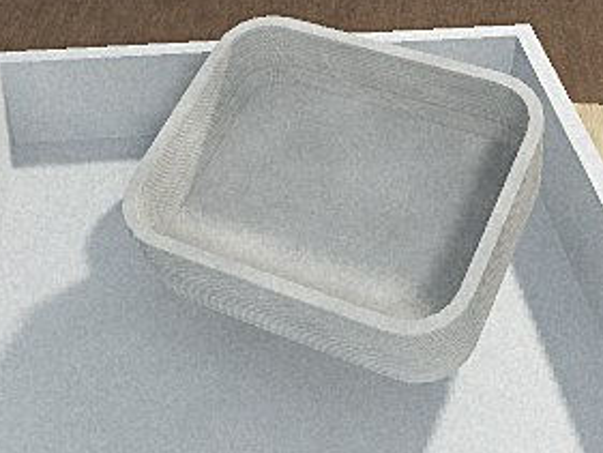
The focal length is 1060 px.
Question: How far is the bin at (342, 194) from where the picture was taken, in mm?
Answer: 633 mm

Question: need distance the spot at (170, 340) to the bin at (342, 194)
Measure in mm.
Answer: 136 mm

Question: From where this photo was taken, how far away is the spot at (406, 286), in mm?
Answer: 595 mm

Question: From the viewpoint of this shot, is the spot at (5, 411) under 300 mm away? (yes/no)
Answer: no

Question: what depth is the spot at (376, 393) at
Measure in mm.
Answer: 616 mm

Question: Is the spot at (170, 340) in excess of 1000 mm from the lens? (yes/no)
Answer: no

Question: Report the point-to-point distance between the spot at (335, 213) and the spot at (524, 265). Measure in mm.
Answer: 146 mm

